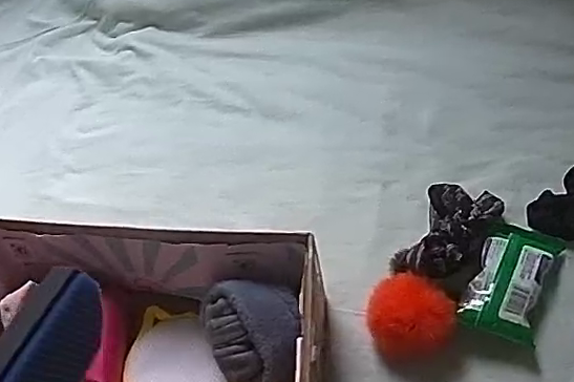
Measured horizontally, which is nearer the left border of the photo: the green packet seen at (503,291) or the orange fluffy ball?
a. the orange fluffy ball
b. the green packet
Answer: a.
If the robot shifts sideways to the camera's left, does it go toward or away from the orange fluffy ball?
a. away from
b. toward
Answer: a.
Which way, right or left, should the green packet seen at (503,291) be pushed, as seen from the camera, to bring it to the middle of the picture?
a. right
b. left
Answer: b.
